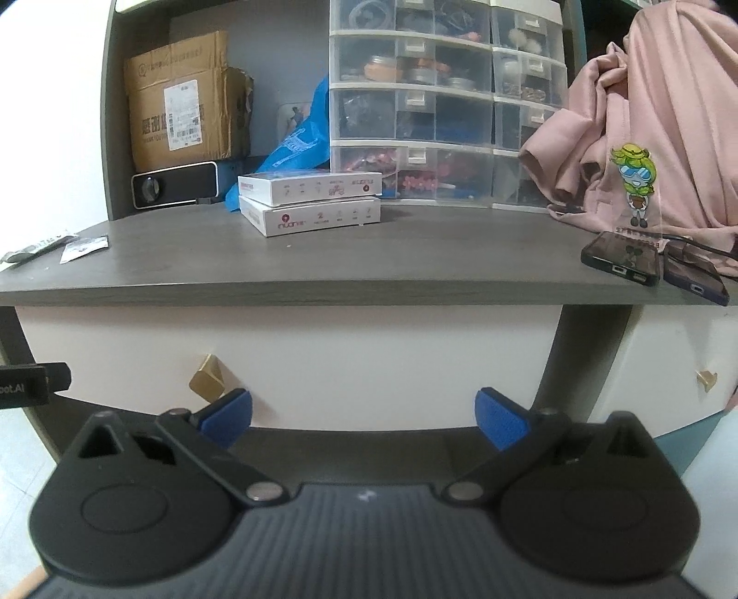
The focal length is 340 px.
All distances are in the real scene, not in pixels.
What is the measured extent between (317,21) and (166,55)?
31.0cm

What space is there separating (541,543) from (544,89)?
1.760 ft

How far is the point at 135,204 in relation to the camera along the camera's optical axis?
0.502 m

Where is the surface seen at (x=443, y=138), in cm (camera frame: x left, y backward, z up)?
(-10.0, -40.1, 22.6)

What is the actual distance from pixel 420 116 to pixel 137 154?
49.1 centimetres

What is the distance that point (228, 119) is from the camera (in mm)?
459

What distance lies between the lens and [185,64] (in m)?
0.391

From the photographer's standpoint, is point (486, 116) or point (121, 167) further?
point (121, 167)

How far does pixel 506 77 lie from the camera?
0.363 meters

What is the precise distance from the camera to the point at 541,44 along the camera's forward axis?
33.4 cm

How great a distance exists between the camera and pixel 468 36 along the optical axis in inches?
13.09

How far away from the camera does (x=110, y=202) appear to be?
0.436m

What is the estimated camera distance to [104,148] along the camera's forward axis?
39.3cm

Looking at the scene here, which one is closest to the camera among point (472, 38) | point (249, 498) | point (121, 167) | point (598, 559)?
point (598, 559)

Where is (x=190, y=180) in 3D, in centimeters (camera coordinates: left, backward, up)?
(30.5, -50.5, 22.4)

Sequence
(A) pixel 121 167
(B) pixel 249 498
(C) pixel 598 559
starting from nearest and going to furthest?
1. (C) pixel 598 559
2. (B) pixel 249 498
3. (A) pixel 121 167

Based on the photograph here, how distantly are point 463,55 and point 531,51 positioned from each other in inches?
4.38

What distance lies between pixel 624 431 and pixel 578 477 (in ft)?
0.108

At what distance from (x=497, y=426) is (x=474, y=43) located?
47.0 centimetres

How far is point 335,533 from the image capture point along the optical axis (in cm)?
4.5

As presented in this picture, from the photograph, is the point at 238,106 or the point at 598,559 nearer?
the point at 598,559

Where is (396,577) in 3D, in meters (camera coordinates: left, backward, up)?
(-0.004, -0.036, -0.036)

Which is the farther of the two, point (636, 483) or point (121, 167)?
point (121, 167)
